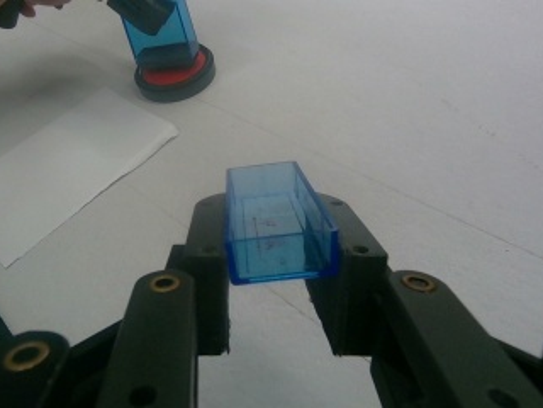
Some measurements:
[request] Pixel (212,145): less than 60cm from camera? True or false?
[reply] true
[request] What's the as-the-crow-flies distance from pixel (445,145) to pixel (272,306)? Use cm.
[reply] about 14.8cm
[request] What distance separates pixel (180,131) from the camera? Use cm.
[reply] about 27.2cm
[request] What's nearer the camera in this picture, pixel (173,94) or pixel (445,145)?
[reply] pixel (445,145)
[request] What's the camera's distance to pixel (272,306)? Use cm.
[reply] about 18.8cm
